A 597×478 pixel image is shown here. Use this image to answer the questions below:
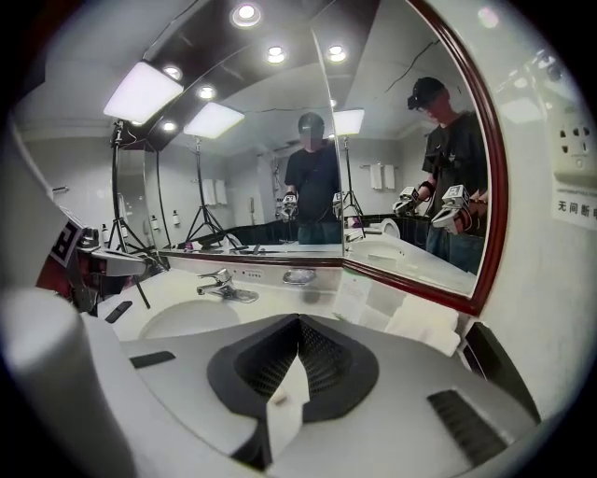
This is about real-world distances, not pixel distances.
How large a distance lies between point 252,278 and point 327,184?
2.705 ft

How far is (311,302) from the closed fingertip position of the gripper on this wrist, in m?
0.372

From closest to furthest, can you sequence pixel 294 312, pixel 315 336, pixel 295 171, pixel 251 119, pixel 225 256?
pixel 315 336 → pixel 294 312 → pixel 225 256 → pixel 295 171 → pixel 251 119

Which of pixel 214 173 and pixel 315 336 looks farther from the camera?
pixel 214 173

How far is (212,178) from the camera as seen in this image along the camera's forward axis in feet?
5.709

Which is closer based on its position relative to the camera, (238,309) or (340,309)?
(340,309)

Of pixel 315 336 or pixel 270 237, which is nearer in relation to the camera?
pixel 315 336

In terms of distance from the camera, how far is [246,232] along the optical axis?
7.328ft

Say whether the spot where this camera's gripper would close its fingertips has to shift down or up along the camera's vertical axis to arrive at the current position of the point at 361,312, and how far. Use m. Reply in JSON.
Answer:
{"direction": "down", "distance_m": 0.112}

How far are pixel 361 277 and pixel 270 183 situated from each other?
91.55 inches

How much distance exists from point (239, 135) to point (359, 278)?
231.1 cm

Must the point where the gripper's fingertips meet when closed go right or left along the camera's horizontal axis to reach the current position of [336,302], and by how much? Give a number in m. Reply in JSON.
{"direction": "right", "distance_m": 0.108}

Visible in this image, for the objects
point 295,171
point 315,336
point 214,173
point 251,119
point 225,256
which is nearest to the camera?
point 315,336

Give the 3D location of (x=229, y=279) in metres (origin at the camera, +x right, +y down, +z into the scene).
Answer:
(-0.280, 0.145, 0.508)

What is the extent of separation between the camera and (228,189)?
2030mm

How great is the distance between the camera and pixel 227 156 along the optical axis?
76.22 inches

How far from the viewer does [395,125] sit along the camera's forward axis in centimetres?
139.9

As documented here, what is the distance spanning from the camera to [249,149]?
187.5 centimetres

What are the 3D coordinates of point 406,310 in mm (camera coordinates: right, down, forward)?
(206, 132, 219)

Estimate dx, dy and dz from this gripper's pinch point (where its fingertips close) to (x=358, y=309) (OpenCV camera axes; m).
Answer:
(0.148, 0.108, 0.199)

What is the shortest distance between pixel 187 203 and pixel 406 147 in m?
3.164

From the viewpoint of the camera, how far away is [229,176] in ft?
6.655

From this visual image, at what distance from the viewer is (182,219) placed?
53.12 inches

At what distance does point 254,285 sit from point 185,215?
150.4 centimetres

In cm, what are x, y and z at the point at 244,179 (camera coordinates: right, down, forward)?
(-86.8, -98.9, 200.7)

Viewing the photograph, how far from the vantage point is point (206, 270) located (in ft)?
2.241

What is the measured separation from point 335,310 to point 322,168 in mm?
946
